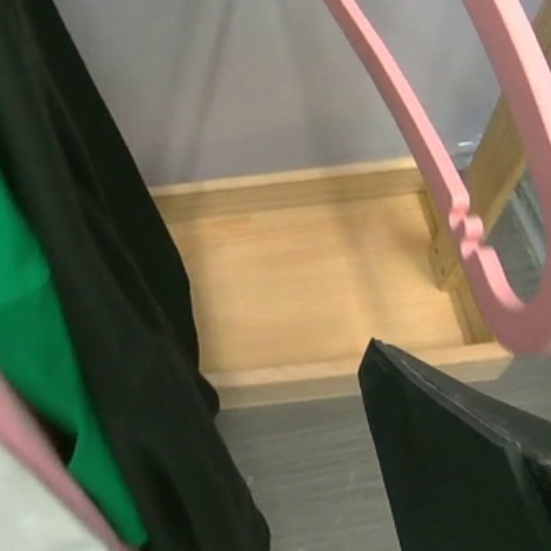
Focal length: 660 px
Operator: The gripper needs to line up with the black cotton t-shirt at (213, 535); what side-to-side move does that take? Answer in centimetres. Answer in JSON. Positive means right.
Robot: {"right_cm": 1.6}
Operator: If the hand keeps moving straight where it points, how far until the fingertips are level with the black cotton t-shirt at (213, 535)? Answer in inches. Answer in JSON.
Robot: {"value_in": 0.4}
